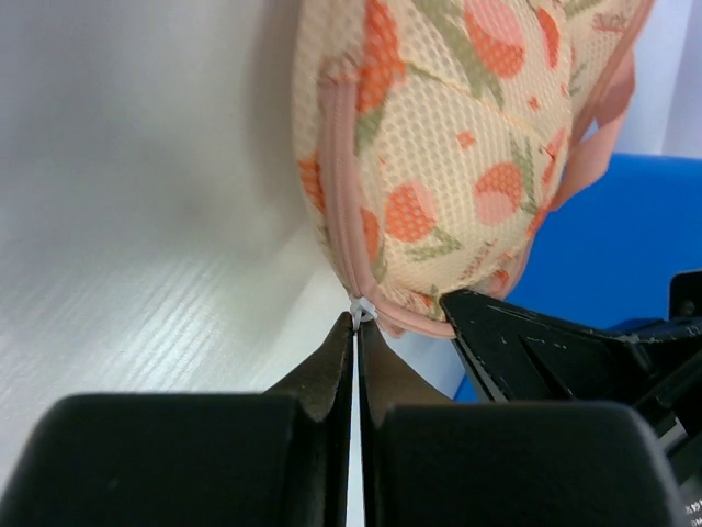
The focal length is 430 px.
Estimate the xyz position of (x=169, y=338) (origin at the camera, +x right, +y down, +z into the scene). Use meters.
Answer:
(-0.064, 0.025, 0.146)

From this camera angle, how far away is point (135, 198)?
0.394 feet

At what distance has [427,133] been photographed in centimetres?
12.6

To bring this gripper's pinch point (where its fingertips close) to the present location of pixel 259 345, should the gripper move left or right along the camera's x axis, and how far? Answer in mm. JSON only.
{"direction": "left", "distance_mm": 39}

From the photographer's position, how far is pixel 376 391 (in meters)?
0.08

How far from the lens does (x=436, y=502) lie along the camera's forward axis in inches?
1.15

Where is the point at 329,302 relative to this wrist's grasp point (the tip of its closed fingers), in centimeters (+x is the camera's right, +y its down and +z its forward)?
(-1.1, -0.1, 5.1)

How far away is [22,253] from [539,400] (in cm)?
18.4

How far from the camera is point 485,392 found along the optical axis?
18.7 centimetres

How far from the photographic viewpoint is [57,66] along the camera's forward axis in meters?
0.10

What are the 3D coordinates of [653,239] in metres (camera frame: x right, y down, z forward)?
(0.202, -0.017, 0.290)

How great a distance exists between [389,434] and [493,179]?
0.418 feet

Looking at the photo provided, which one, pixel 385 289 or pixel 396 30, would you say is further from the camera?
pixel 385 289

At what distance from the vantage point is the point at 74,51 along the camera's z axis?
9.8 cm

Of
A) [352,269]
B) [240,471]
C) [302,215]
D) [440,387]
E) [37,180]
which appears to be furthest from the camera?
[440,387]

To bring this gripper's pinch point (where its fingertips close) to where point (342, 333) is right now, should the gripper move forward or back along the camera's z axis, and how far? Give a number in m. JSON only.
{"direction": "back", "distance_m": 0.029}

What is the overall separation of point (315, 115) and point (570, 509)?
0.342ft

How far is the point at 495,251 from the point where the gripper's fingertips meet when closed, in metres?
0.06

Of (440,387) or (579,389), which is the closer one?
(579,389)

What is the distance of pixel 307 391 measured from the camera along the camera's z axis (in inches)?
3.19

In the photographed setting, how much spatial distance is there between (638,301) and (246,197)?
273 millimetres

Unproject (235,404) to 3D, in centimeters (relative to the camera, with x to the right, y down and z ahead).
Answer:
(-1.0, 1.1, 3.4)

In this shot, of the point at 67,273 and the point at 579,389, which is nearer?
the point at 67,273

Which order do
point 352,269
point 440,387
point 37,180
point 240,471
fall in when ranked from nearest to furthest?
point 240,471
point 37,180
point 352,269
point 440,387

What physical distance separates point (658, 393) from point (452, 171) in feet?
0.43

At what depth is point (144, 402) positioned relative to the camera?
1.35 inches

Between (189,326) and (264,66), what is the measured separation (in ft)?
0.29
